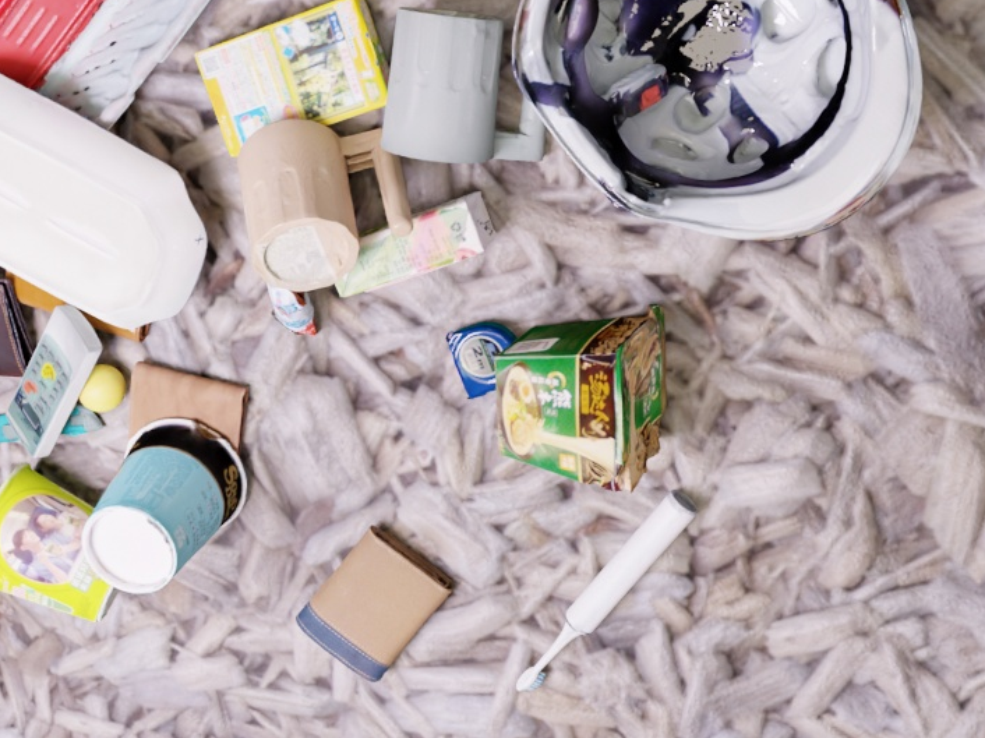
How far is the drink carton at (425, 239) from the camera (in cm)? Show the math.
Edge pixels: (335, 286), (493, 224)
Real size parallel to the image plane ≈ 13.0 cm
Size in the image = √((493 − 335)² + (286 − 224)²) = 170 px
Focal length ≈ 1280 px
Distance from the camera = focal length × real size ÷ size in the image = 1280 × 13.0 ÷ 170 = 97.9 cm
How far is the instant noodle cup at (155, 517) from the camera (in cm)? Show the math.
Edge pixels: (91, 569), (224, 436)
Real size parallel to the image plane ≈ 15.2 cm
Size in the image = √((224 − 91)² + (569 − 436)²) = 188 px
Distance from the camera = focal length × real size ÷ size in the image = 1280 × 15.2 ÷ 188 = 103.5 cm
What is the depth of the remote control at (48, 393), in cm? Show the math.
Edge pixels: (85, 316), (21, 443)
Real size parallel to the image plane ≈ 12.0 cm
Size in the image = √((85 − 21)² + (443 − 316)²) = 142 px
Distance from the camera = focal length × real size ÷ size in the image = 1280 × 12.0 ÷ 142 = 108.2 cm
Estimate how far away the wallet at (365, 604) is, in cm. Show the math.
Edge pixels: (416, 551), (331, 656)
Real size parallel to the image plane ≈ 11.3 cm
Size in the image = √((416 − 331)² + (656 − 551)²) = 135 px
Distance from the camera = focal length × real size ÷ size in the image = 1280 × 11.3 ÷ 135 = 107.1 cm
